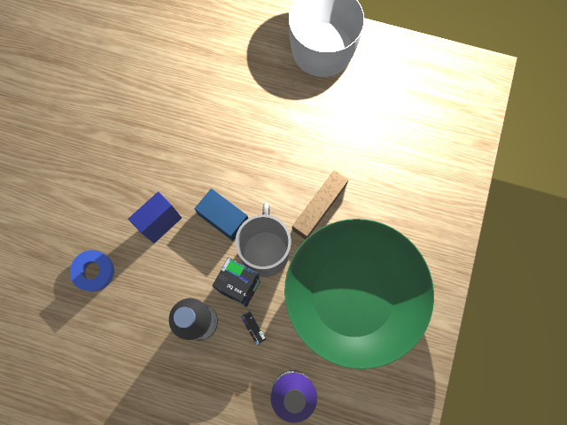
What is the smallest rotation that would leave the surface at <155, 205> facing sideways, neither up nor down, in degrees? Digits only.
90
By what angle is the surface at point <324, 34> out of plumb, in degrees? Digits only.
90
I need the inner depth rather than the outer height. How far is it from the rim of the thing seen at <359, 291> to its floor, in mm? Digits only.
73
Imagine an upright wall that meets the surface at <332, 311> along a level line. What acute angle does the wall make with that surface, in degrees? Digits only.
90
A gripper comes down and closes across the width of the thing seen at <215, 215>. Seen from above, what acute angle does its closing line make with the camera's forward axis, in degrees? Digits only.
37
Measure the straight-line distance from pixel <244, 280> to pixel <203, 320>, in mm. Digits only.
87
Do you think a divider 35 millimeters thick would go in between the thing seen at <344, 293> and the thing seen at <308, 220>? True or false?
False
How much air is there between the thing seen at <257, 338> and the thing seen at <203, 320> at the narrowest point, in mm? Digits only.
42
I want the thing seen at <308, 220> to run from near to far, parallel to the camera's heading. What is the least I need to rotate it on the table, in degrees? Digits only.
36
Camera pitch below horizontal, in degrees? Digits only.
76
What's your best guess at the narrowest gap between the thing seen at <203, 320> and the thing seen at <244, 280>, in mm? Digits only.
28
